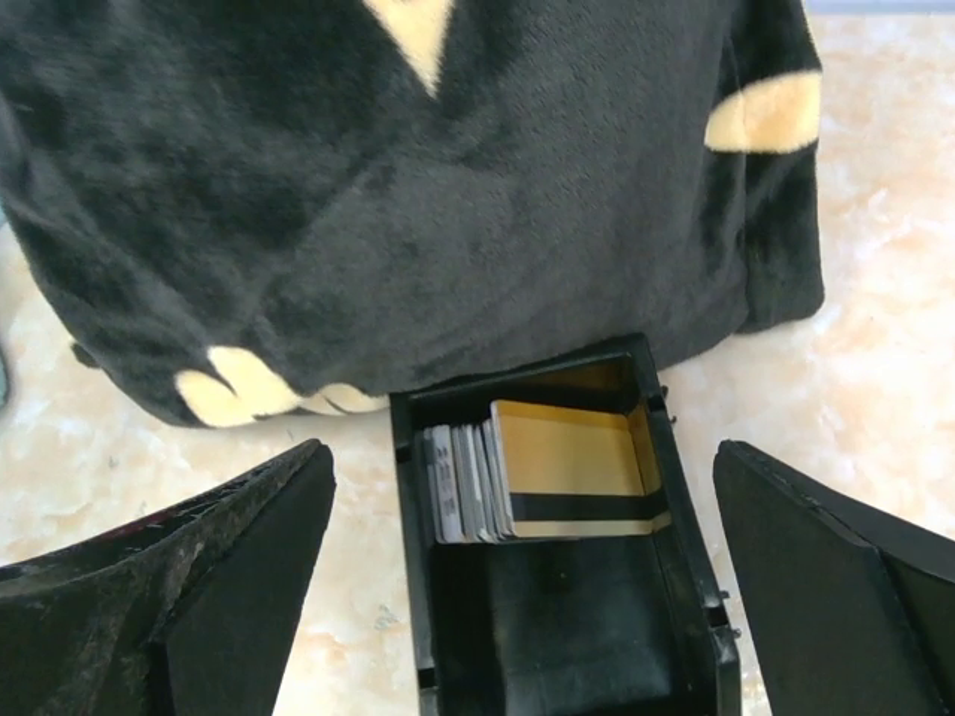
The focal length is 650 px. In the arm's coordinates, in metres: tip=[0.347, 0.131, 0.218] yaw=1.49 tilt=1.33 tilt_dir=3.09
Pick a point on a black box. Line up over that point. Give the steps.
Black box: at (572, 627)
Going straight down, the gripper lands at: (564, 578)
Error right in the picture ≈ 0.003 m
Error up in the picture ≈ -0.023 m
Picture right, in the arm's axes = (cos(yaw), sin(yaw)) = (cos(1.49), sin(1.49)) = (0.081, 0.997)
Picture up, in the arm's axes = (-sin(yaw), cos(yaw)) = (-0.997, 0.081)
Move = error right × picture right + error up × picture up = 0.003 × (0.081, 0.997) + (-0.023) × (-0.997, 0.081) = (0.023, 0.001) m
New position = tip + move = (0.347, 0.131) + (0.023, 0.001) = (0.370, 0.132) m
Distance to move = √(0.023² + 0.001²) = 0.023 m
Lined up to begin with (within 0.02 m)? 0.023 ≥ 0.02, so no
